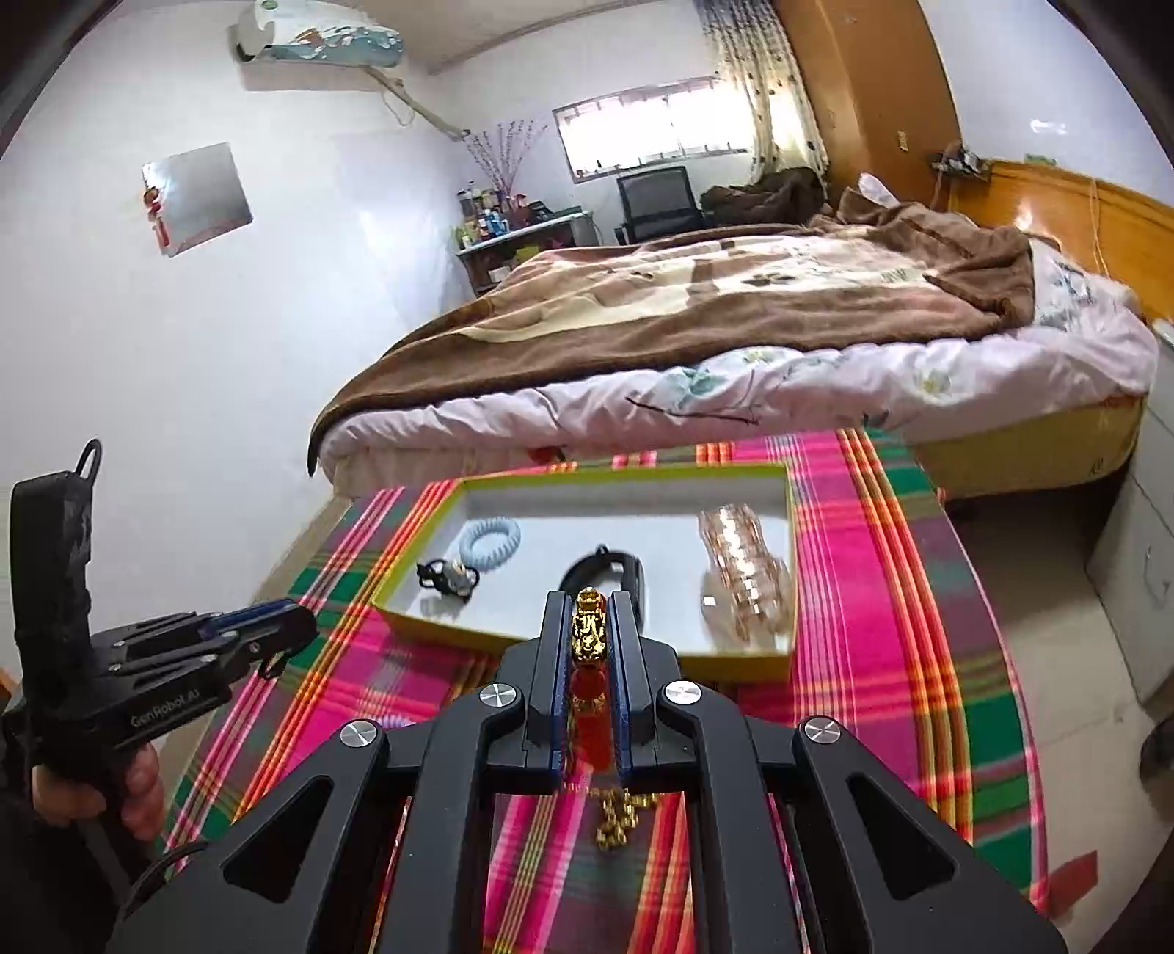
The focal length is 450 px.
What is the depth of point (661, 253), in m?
1.47
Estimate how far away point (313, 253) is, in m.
1.39
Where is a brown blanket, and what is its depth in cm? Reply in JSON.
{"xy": [910, 273], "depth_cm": 83.8}
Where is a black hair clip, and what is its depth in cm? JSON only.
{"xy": [446, 577], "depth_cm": 31.1}
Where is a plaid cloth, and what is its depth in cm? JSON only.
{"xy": [899, 654], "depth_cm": 19.0}
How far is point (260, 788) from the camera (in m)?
0.21
